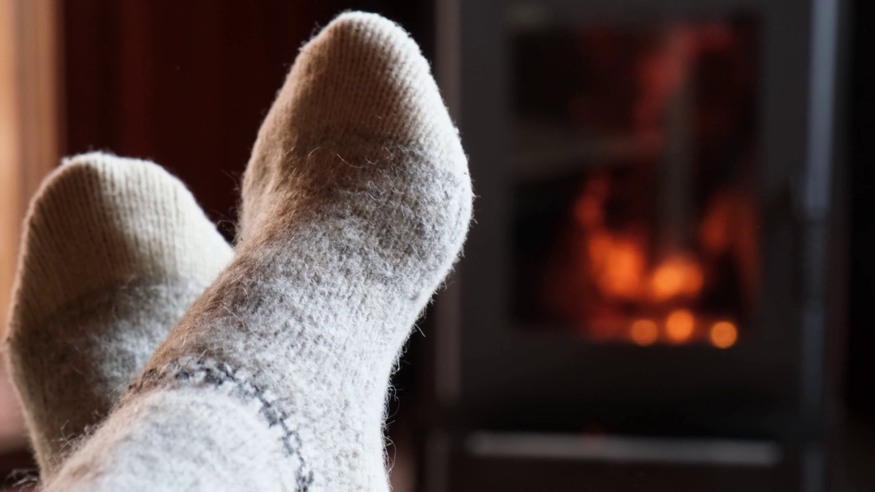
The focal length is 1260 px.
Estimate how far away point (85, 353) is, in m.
0.678
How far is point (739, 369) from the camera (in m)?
0.956
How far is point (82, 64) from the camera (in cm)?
89.4
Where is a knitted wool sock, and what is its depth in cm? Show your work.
Pixel: (100, 290)
Opposite edges: (43, 476), (150, 164)
Span in the image = √((150 - 43)² + (476 - 164)²) = 330 px
Physical span ≈ 18.0 cm
Distance = focal length × physical span / span in the image = 1260 × 18.0 / 330 = 68.7 cm
